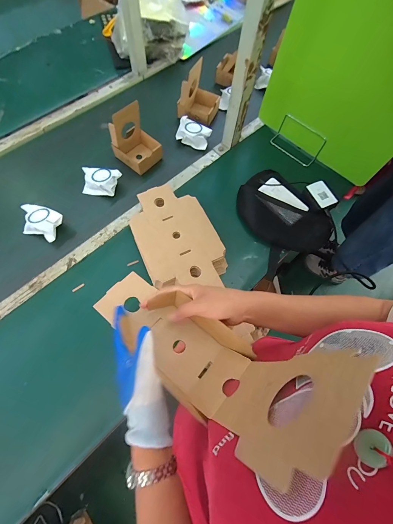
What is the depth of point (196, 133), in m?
0.786
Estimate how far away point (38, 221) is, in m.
0.637
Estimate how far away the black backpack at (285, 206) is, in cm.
70.3
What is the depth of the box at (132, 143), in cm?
73.0
